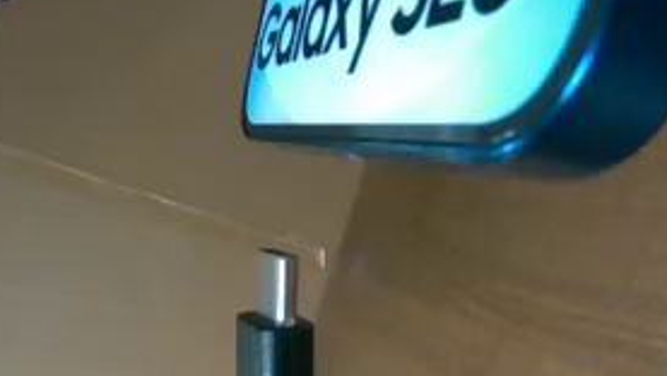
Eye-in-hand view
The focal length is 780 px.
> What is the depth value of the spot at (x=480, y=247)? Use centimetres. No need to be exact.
around 58 cm
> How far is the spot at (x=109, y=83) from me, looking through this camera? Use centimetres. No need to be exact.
around 82 cm
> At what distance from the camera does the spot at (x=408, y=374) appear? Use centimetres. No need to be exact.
around 61 cm
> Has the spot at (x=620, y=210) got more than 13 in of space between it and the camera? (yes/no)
yes
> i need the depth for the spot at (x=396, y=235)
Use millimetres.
around 744 mm
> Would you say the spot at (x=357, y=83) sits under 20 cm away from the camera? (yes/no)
yes
